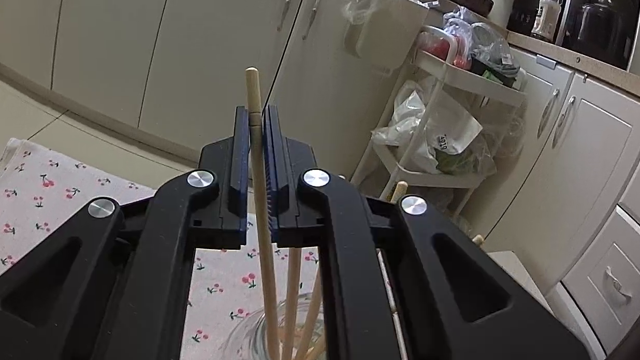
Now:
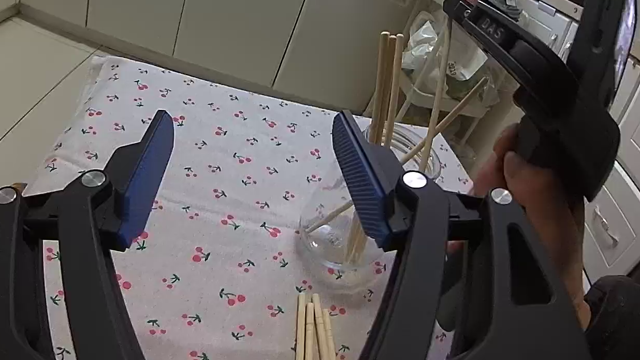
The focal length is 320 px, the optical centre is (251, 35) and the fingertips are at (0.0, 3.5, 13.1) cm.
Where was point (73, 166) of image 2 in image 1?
out of view
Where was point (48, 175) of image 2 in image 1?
out of view
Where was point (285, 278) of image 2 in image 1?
out of view
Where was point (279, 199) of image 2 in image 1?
[187, 341]
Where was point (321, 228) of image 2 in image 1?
out of view
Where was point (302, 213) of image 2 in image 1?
[215, 359]
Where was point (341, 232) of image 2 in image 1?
out of view
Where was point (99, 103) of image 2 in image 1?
out of view
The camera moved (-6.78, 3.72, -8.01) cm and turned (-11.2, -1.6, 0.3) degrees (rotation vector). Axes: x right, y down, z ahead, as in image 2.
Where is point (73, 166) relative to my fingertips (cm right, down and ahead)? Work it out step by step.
Match in image 1: out of view, so can't triangulate
Depth ≈ 22.3 cm
Right of the camera ≈ -15.0 cm
Down from the camera ≈ 11.0 cm
From the fingertips = (right, down, depth) - fingertips = (-15.0, 11.0, 22.3) - (0.0, 3.5, 13.1) = (-15.0, 7.5, 9.2) cm
Would closing now pinch that exact spot? no
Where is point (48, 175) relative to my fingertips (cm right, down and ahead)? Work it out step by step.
Match in image 1: out of view, so can't triangulate
Depth ≈ 20.4 cm
Right of the camera ≈ -16.5 cm
Down from the camera ≈ 11.4 cm
From the fingertips = (right, down, depth) - fingertips = (-16.5, 11.4, 20.4) - (0.0, 3.5, 13.1) = (-16.5, 7.9, 7.3) cm
Would closing now pinch that exact spot? no
